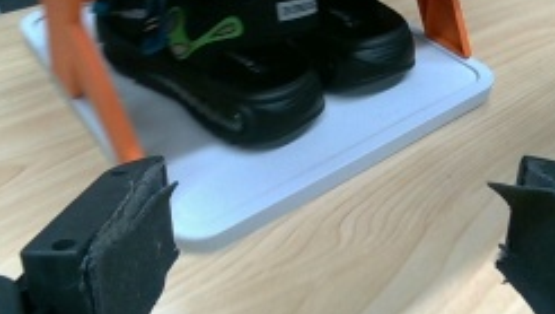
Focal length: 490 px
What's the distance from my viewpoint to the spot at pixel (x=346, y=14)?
31.2 cm
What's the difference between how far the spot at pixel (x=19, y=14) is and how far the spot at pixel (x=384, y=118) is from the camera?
10.1 cm
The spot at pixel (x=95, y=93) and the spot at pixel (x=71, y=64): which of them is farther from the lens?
the spot at pixel (x=71, y=64)
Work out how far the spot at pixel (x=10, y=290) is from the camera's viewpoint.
6.9 cm
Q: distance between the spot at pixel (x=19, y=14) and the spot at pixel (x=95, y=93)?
21.5 cm
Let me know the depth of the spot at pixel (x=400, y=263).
23.5 cm
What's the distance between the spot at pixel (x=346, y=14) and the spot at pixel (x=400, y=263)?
16.1 cm
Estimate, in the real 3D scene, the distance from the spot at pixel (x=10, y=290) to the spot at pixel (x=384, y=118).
25.7 cm
